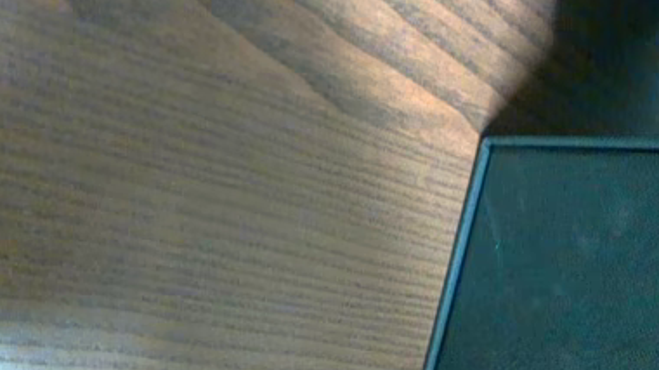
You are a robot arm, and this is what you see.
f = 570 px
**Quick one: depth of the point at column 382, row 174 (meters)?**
0.19 m.

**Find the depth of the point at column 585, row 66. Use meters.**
0.24 m.

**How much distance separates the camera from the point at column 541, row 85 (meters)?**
0.23 m.

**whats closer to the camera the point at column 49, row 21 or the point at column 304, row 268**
The point at column 49, row 21.

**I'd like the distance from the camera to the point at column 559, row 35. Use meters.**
0.23 m.

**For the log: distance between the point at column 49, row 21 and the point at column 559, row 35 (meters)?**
0.18 m.

